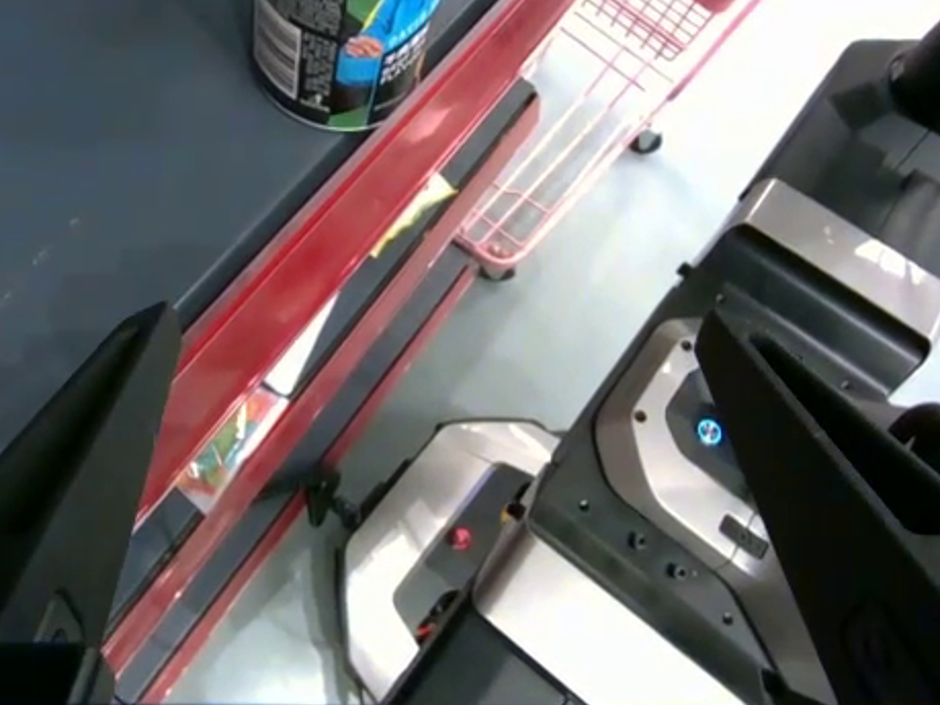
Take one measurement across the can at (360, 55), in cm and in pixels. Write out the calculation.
Physical size: about 6.2 cm
Edge pixels: (252, 55), (424, 55)
Apparent size = 424 - 252 = 172 px
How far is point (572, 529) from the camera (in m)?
0.368
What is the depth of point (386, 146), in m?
0.260
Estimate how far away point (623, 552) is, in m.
0.370
